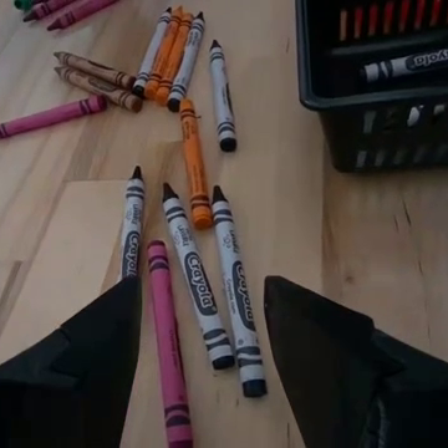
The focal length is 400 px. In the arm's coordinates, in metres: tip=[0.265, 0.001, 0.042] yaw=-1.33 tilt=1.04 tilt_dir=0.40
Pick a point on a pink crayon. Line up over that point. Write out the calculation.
Pink crayon: pixel (168, 336)
Spot straight below the gripper: (234, 354)
Offset right in the image ≈ -0.025 m
Offset up in the image ≈ 0.010 m
Image right, in the arm's axes = (cos(yaw), sin(yaw)) = (cos(-1.33), sin(-1.33)) = (0.238, -0.971)
Image up, in the arm's axes = (-sin(yaw), cos(yaw)) = (0.971, 0.238)
Move = offset right × image right + offset up × image up = -0.025 × (0.238, -0.971) + 0.010 × (0.971, 0.238) = (0.004, 0.027) m
Target = tip + move = (0.265, 0.001) + (0.004, 0.027) = (0.269, 0.028) m
Distance to move = √(0.004² + 0.027²) = 0.027 m
Lined up before the move (within 0.02 m)? 0.027 ≥ 0.02, so no
